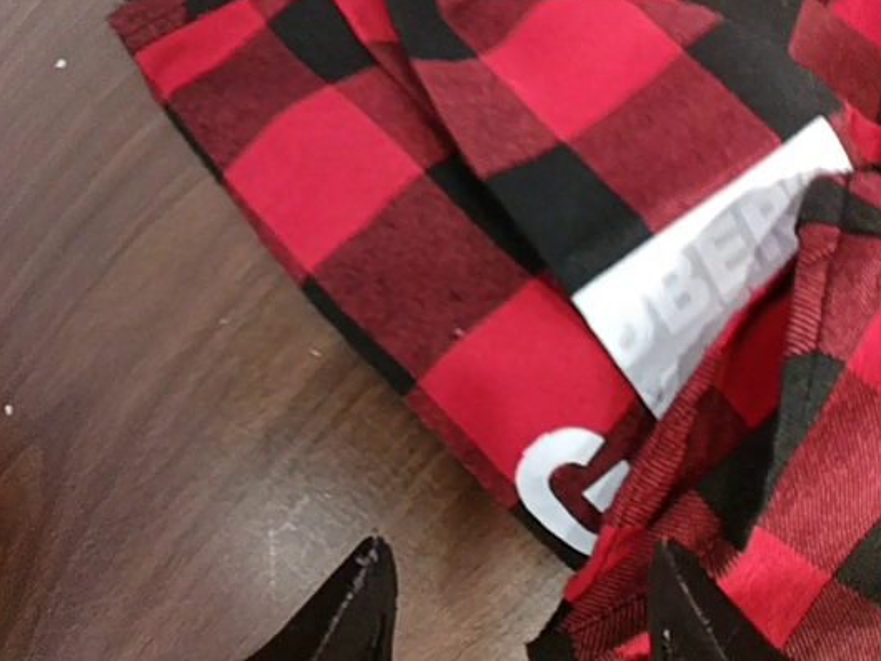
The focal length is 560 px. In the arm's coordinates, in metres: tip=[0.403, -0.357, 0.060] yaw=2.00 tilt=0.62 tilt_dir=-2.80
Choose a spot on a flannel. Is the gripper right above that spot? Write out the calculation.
Flannel: pixel (485, 87)
Where the gripper would land: (512, 523)
Error right in the image ~ -0.007 m
Error up in the image ~ 0.107 m
Image right, in the arm's axes = (cos(yaw), sin(yaw)) = (cos(2.00), sin(2.00)) = (-0.416, 0.909)
Image up, in the arm's axes = (-sin(yaw), cos(yaw)) = (-0.909, -0.416)
Move = error right * image right + error up * image up = -0.007 * (-0.416, 0.909) + 0.107 * (-0.909, -0.416) = (-0.094, -0.051) m
Target = tip + move = (0.403, -0.357) + (-0.094, -0.051) = (0.309, -0.408) m
Distance to move = sqrt((-0.094)**2 + (-0.051)**2) = 0.107 m
Lined up (within 0.02 m)? 0.107 >= 0.02, so no
